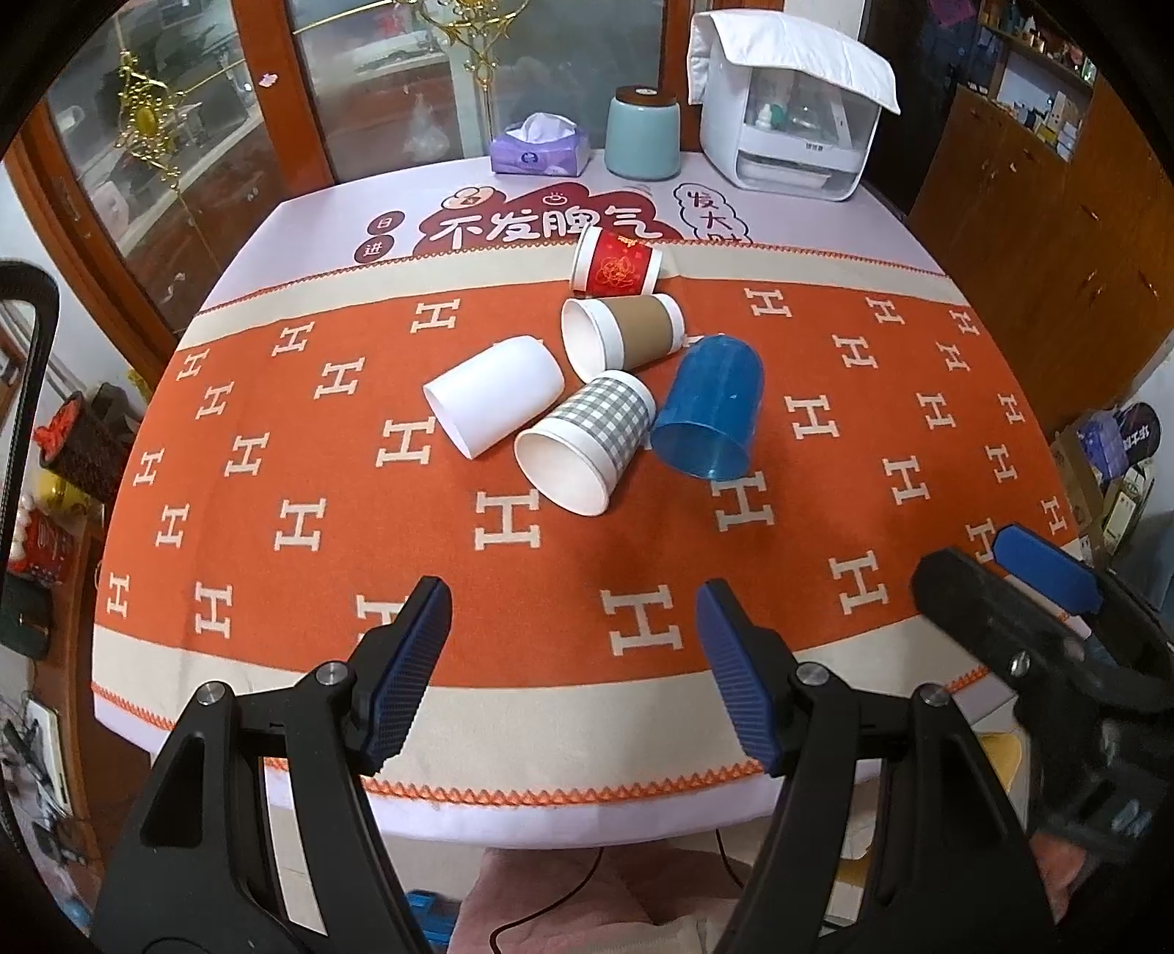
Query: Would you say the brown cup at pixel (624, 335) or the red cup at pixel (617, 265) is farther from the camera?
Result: red cup
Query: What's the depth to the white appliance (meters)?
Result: 0.495
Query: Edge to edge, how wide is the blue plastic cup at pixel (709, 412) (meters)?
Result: 0.070
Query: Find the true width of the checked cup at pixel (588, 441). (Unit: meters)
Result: 0.065
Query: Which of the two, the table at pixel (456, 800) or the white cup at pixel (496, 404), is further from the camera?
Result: white cup
